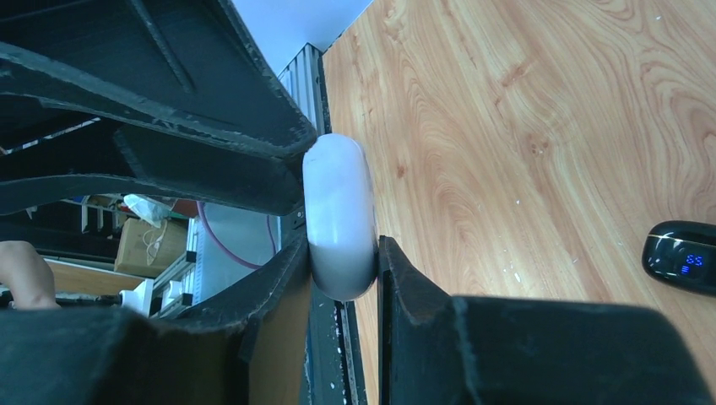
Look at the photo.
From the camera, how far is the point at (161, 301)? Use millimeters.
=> 1036 millimeters
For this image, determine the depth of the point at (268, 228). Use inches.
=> 26.9 inches
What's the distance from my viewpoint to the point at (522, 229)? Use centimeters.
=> 33.3 centimeters
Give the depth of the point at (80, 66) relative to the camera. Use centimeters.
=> 9.8 centimeters
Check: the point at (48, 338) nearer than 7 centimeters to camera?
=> yes
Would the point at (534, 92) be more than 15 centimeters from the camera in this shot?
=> yes
